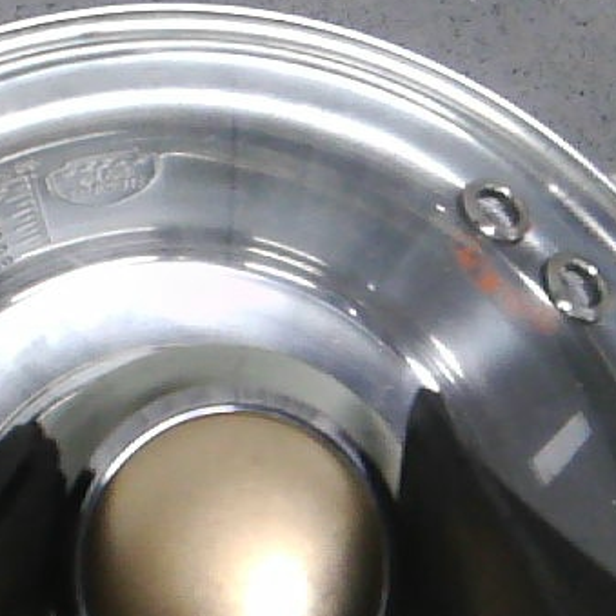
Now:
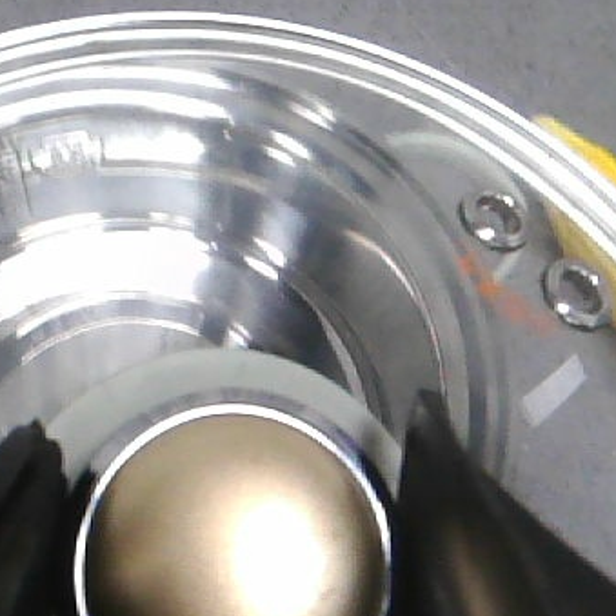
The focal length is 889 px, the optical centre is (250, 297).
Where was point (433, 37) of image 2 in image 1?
out of view
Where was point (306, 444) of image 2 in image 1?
moved
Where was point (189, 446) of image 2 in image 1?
moved
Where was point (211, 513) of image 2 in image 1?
moved
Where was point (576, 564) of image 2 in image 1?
on the gripper
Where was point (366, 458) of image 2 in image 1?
on the gripper
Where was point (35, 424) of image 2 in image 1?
on the gripper
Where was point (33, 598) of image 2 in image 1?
on the gripper
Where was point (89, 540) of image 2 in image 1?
moved
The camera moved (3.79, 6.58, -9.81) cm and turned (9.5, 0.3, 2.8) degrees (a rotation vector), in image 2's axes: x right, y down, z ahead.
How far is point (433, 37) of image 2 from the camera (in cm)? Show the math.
In image 1: out of view, so can't triangulate
Depth by eye ≈ 51.4 cm
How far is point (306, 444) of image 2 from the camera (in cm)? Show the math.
In image 1: it moved, so can't triangulate
Depth by eye ≈ 11.2 cm
